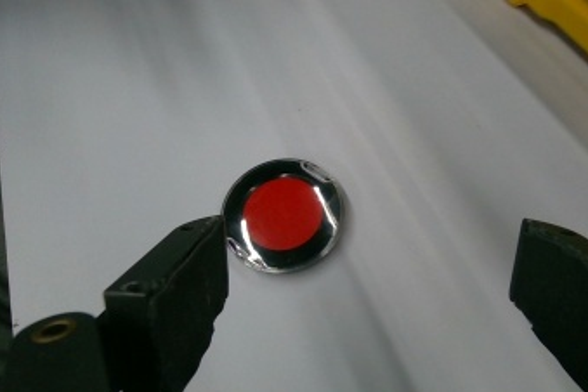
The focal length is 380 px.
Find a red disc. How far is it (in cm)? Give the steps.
Pixel: (283, 214)
Edge pixels: (249, 227), (320, 200)
Span in pixels = sqrt((320 - 249)^2 + (227 - 200)^2) = 76 px
True span: about 3.8 cm
Depth = focal length * true span / span in pixels = 380 * 3.8 / 76 = 19.0 cm
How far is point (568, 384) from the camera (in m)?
0.154
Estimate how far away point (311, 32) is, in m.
0.264
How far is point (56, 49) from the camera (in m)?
0.276
